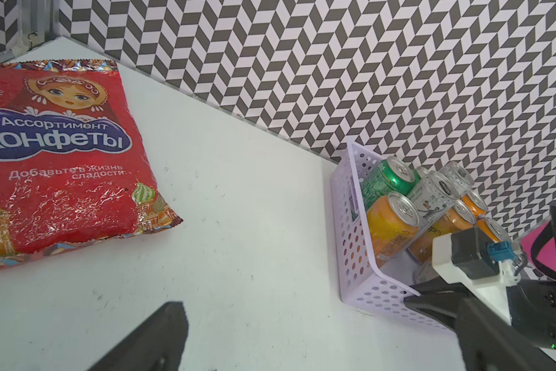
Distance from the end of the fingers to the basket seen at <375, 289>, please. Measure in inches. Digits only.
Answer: 11.2
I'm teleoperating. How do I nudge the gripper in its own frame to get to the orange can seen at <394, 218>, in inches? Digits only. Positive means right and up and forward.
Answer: 4.5, -6.4, 9.3
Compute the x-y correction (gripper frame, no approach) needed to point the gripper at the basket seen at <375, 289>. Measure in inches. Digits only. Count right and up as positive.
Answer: 3.1, -8.3
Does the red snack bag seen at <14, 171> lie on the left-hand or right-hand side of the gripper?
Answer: left
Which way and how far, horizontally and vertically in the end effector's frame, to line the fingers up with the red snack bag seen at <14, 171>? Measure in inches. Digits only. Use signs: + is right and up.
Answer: -10.0, -1.6
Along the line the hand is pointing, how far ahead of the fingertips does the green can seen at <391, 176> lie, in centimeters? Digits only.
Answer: 33.1
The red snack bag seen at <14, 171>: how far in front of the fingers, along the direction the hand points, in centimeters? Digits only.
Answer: 14.8
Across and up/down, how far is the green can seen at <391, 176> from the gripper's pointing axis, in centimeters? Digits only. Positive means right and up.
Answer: 13.5, -16.1
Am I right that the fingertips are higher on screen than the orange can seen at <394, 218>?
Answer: no
